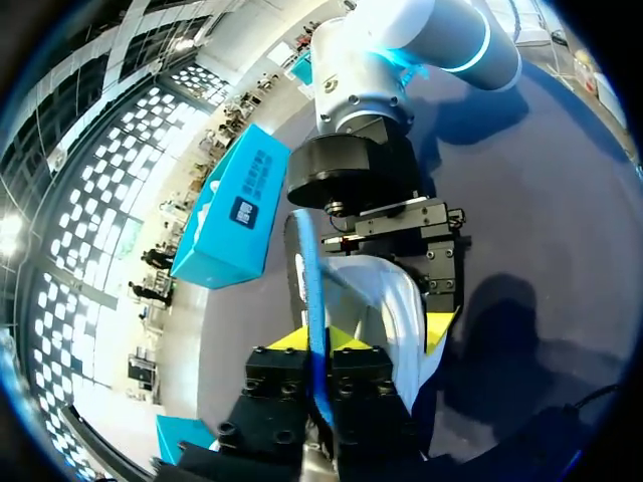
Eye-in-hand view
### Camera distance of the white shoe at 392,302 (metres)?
It's about 0.129 metres away.

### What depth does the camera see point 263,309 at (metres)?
That's 0.348 metres.

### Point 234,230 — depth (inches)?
Looks like 14.5 inches.

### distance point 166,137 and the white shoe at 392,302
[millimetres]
9427 millimetres

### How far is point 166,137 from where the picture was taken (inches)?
The depth is 232.2 inches.

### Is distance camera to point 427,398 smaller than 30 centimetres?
Yes

